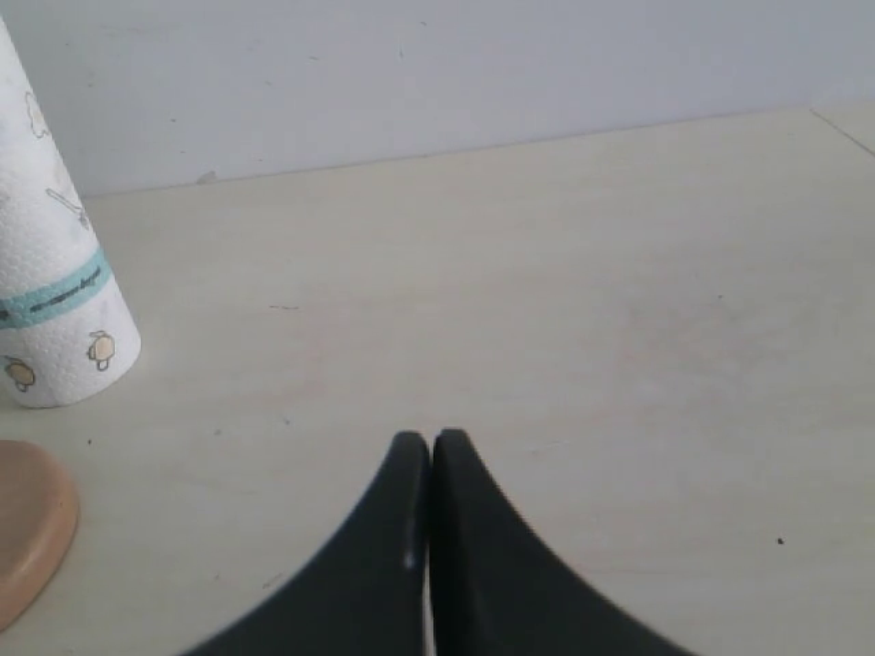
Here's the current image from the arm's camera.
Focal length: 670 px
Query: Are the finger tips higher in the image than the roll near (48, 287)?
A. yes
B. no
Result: B. no
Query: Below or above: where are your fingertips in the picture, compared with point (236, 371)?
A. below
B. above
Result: A. below
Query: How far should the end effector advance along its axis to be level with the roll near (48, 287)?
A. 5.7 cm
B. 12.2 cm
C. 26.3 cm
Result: C. 26.3 cm
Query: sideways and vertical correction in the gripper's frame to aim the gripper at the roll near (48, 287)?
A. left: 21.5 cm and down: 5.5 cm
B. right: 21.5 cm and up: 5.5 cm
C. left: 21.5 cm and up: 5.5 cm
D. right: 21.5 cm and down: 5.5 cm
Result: A. left: 21.5 cm and down: 5.5 cm
